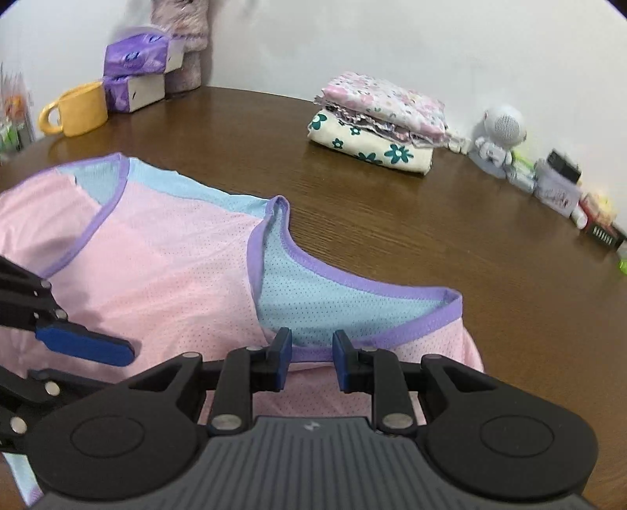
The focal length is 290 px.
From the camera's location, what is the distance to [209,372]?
0.276ft

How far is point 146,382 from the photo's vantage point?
0.071 m

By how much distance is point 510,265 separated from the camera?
265mm

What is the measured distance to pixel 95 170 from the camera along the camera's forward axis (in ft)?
0.881

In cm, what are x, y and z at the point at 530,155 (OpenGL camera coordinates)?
(43.9, 22.2, -44.2)

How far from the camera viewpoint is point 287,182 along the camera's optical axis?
0.296m

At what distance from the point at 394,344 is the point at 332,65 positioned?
1.766 feet

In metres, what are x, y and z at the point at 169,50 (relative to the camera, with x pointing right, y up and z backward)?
(-0.252, 0.376, -0.361)

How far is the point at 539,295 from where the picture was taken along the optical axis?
0.791 ft

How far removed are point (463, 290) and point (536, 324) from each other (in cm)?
9.0

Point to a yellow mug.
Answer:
(77, 110)

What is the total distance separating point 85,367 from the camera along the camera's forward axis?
5.21 inches

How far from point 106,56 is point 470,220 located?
0.649m

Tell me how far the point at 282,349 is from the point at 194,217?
0.545 ft

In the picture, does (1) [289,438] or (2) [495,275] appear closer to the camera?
(1) [289,438]

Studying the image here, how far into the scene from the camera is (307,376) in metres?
0.157

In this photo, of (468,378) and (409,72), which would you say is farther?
(409,72)

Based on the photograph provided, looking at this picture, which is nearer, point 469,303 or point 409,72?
point 469,303
